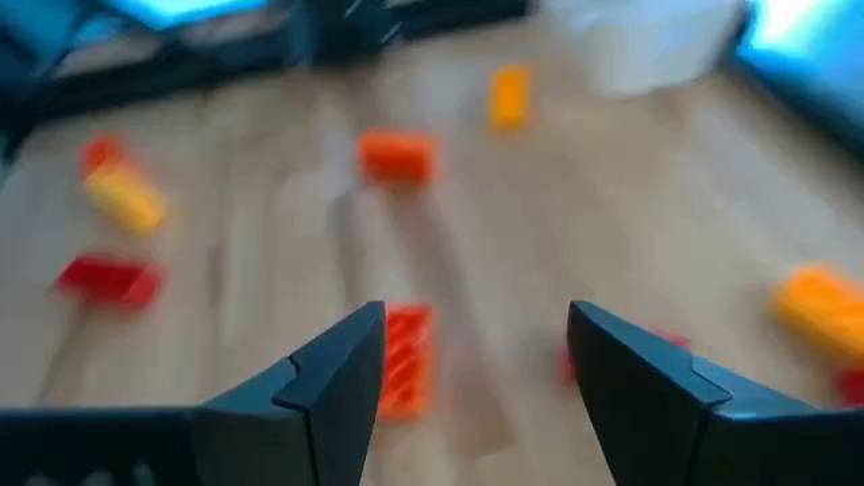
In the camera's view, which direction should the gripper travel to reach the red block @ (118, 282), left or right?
left
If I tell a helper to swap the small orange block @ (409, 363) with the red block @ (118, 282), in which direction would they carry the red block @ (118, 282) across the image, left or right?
right
